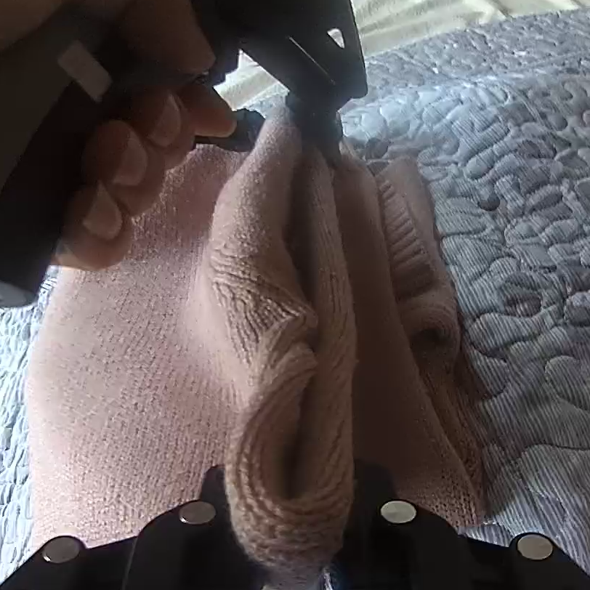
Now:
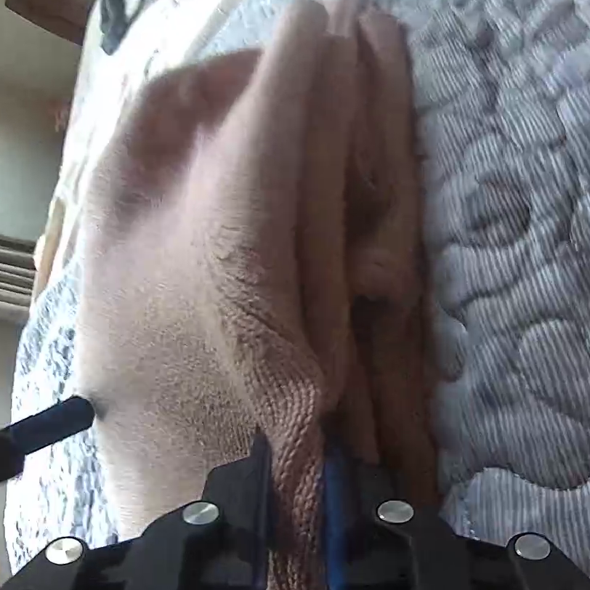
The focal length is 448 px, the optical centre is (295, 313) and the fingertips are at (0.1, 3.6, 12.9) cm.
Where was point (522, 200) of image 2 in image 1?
[535, 294]
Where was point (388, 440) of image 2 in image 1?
[455, 436]
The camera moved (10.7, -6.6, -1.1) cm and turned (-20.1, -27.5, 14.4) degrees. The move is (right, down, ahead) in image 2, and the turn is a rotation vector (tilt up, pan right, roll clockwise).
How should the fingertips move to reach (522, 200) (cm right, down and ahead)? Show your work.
Match in image 1: (535, 294)
Lens distortion: too large to triangulate
Depth by eye ≈ 11.0 cm
Right of the camera ≈ 6.3 cm
Down from the camera ≈ -3.1 cm
Offset = (right, down, depth) − fingertips = (6.3, -3.1, 11.0) − (0.1, 3.6, 12.9) = (6.2, -6.7, -1.9) cm
Between the fingers? no
